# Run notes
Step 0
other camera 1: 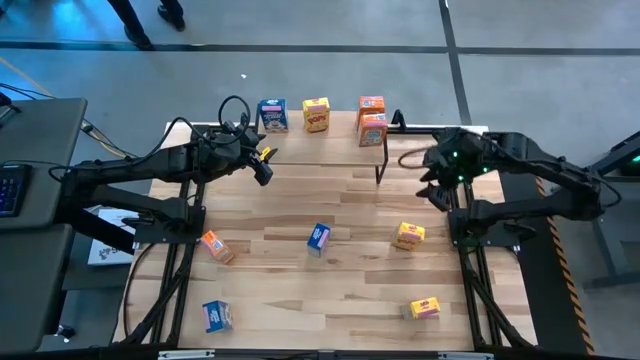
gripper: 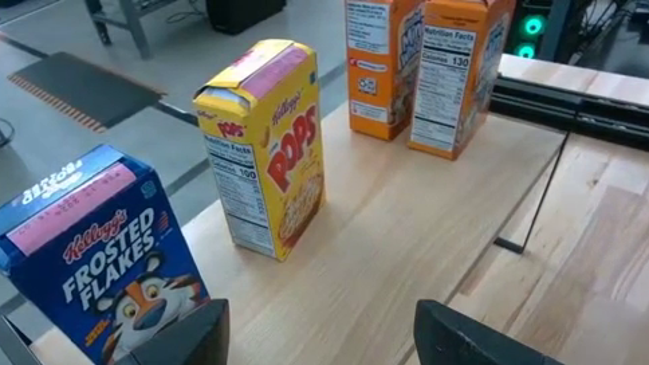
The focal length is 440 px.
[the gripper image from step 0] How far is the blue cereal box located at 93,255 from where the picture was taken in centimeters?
Estimated at 18.8 cm.

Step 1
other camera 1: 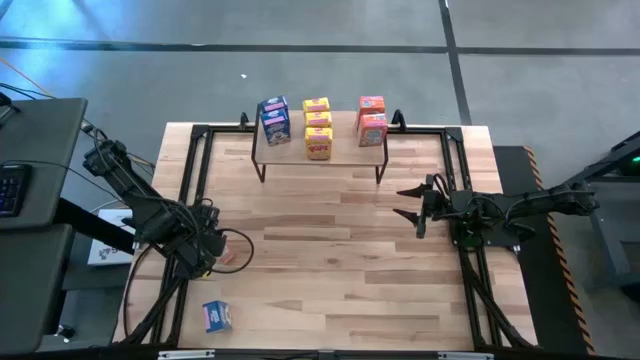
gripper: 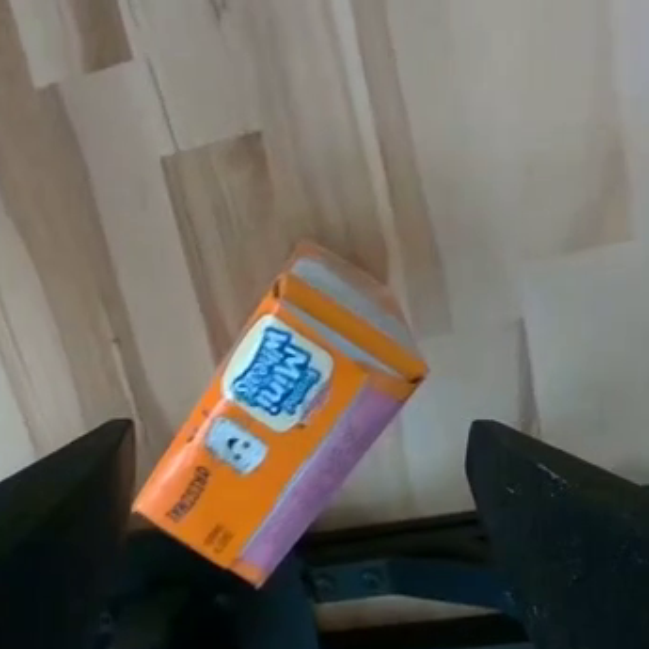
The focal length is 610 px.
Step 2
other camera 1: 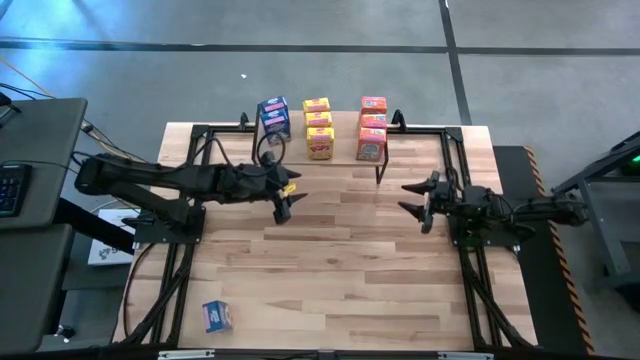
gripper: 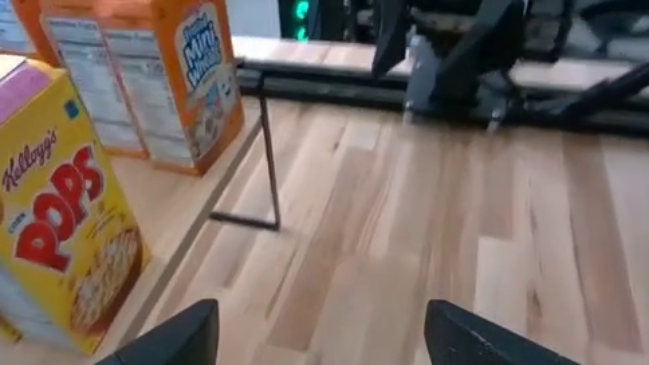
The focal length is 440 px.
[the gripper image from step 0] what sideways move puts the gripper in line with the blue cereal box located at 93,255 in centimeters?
My estimate is 9.5 cm to the left.

